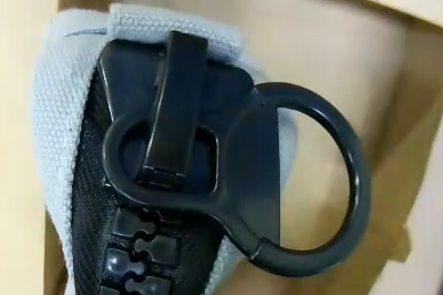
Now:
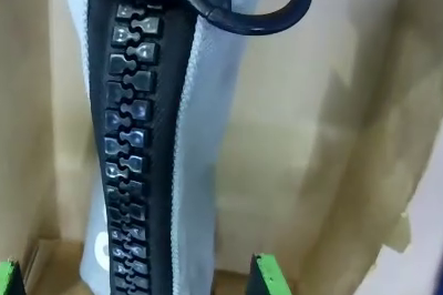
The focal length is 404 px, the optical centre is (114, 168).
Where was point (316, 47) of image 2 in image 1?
[334, 99]
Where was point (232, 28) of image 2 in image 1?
moved
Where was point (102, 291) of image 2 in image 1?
out of view
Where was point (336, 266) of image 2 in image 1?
[343, 290]
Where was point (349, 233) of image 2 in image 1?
[356, 260]
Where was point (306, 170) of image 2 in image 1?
[319, 208]
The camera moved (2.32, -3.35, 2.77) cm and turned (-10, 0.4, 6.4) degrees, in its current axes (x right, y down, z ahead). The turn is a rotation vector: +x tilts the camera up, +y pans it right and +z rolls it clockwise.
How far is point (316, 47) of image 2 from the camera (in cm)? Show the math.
Same point in image 1: (334, 99)
Lens distortion: too large to triangulate
Depth by eye ≈ 18.3 cm
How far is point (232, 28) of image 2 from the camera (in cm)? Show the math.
Same point in image 1: it moved, so can't triangulate
Depth by eye ≈ 10.1 cm
